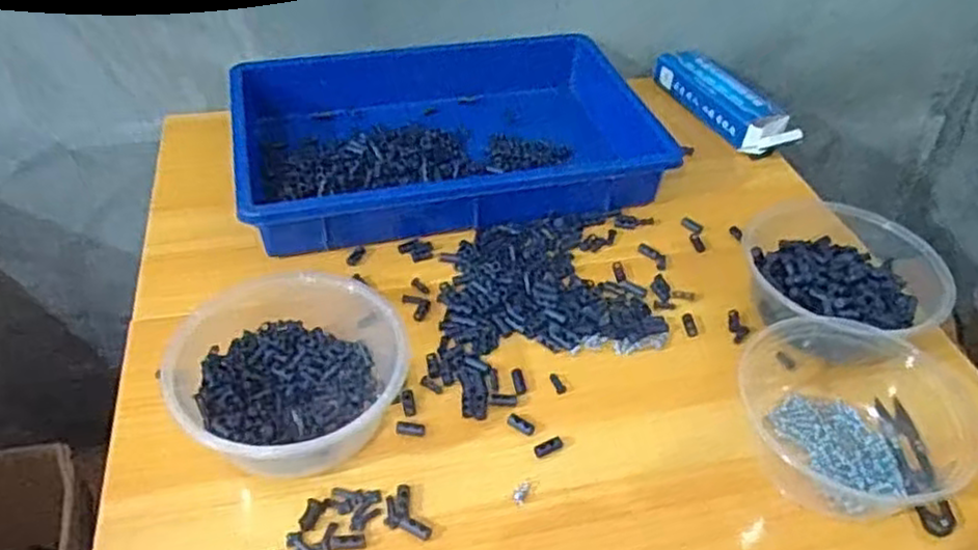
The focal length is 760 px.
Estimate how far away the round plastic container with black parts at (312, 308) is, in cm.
48.9
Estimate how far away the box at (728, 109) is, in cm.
79.5
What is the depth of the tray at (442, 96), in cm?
71.6
